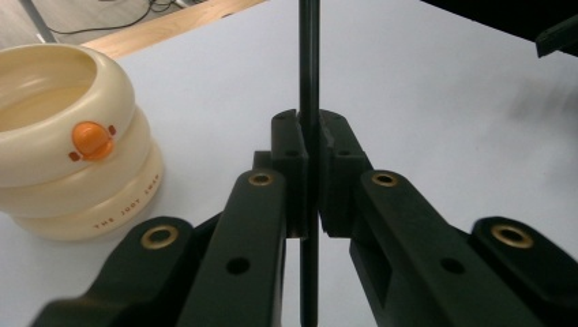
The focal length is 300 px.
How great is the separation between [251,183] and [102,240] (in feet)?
0.620

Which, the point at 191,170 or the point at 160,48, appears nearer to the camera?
the point at 191,170

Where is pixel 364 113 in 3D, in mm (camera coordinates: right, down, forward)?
(78, -52, 306)

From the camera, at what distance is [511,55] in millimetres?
390

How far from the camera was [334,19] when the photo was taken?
0.428m

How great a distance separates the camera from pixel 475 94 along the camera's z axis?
1.099 ft

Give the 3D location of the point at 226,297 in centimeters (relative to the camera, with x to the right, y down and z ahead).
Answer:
(-0.9, 2.0, 4.4)

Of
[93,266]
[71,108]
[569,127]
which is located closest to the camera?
[71,108]

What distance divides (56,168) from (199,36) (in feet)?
0.952

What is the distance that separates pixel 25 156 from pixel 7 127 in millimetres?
86

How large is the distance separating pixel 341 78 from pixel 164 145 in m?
0.206

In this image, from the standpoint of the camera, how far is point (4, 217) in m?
0.214

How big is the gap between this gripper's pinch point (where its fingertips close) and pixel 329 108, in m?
0.211

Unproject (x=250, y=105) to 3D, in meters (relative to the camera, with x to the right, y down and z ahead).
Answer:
(-0.040, -0.060, 0.305)

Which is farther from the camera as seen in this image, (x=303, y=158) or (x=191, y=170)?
(x=191, y=170)

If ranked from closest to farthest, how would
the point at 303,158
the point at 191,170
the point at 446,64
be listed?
the point at 303,158, the point at 191,170, the point at 446,64

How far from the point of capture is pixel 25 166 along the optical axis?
0.461 feet

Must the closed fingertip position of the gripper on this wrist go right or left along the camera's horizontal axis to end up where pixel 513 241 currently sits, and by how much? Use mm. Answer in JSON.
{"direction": "right", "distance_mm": 39}

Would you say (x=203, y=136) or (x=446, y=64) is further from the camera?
(x=446, y=64)

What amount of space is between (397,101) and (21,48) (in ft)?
1.032

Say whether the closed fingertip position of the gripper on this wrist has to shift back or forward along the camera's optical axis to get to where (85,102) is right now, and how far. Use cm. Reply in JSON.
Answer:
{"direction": "forward", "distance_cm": 4.5}

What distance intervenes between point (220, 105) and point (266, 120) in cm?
5.2

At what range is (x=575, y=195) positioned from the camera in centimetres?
25.4

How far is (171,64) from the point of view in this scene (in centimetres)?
34.2

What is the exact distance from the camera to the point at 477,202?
24.5cm

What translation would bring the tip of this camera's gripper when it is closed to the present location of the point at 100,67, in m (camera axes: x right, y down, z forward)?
(-0.115, -0.052, 0.064)

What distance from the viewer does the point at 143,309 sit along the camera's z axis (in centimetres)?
4.5
